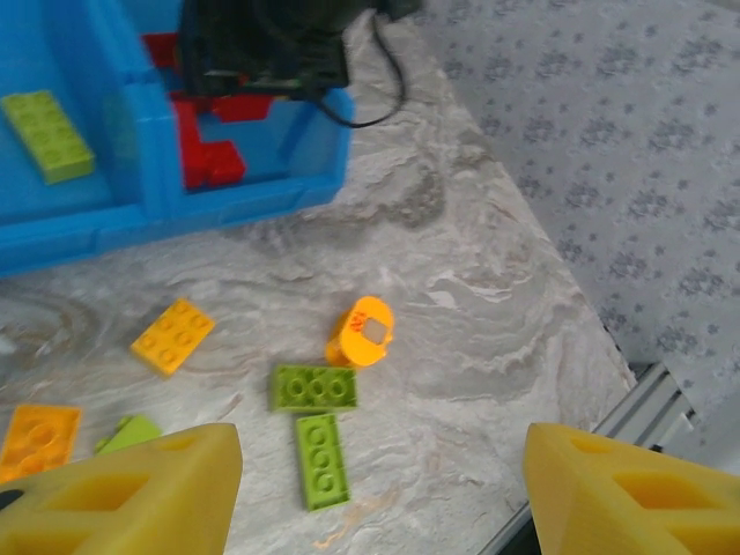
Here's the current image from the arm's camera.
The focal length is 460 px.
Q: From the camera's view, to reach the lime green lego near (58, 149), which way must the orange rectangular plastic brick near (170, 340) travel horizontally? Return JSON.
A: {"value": "left"}
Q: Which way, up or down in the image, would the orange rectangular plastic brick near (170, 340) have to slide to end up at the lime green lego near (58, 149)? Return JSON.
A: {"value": "up"}
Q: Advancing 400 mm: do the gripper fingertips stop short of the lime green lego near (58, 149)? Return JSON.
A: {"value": false}
